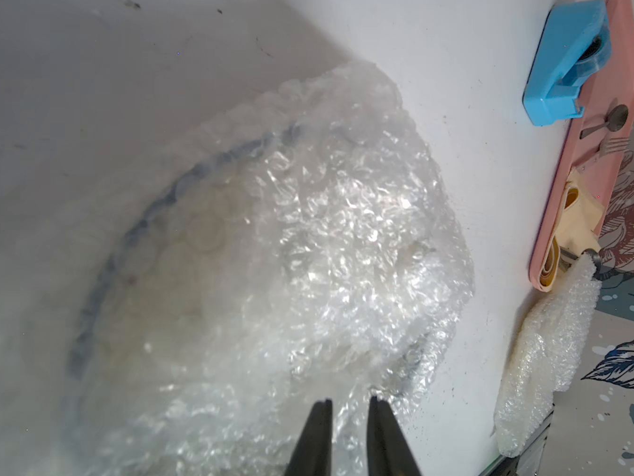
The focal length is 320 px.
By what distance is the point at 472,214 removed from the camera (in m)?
0.26

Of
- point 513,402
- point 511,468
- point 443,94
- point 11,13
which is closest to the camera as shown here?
point 11,13

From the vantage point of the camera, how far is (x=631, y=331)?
555mm

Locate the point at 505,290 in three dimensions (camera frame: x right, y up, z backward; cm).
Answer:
(21.5, -5.6, -33.9)

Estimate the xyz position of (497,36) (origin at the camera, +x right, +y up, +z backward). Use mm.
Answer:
(135, 141, -223)

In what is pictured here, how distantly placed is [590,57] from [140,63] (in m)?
0.35

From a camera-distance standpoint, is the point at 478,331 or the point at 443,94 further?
the point at 478,331

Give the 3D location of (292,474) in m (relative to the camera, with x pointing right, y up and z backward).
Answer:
(-0.005, -0.046, -0.067)

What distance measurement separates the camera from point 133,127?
110 millimetres

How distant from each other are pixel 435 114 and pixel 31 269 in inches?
8.10

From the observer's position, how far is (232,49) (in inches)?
4.74

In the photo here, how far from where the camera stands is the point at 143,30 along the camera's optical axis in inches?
4.17

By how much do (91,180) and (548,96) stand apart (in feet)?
1.11

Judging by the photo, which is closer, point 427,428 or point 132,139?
point 132,139

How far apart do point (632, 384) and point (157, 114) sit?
0.85 m

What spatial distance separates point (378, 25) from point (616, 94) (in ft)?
1.80

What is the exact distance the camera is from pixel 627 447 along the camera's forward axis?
55.1 centimetres

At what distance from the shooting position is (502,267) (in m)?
0.32

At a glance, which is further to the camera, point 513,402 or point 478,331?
point 513,402

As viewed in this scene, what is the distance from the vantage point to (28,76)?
0.10 metres

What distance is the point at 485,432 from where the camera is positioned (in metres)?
0.40

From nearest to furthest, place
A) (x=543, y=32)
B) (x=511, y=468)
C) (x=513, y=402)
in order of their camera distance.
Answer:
(x=543, y=32) < (x=513, y=402) < (x=511, y=468)

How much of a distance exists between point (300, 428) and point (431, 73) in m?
0.20
